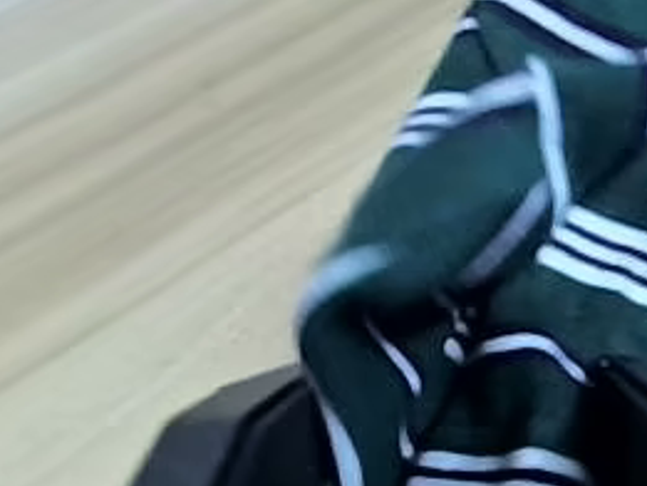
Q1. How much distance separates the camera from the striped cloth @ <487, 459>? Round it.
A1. About 4 in.

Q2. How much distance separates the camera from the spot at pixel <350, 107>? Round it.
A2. About 7 in.

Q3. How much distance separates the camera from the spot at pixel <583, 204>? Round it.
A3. About 4 in.

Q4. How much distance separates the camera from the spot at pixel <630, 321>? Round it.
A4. About 4 in.

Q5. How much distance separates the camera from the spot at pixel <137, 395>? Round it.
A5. About 5 in.

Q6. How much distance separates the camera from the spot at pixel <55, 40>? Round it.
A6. About 9 in.

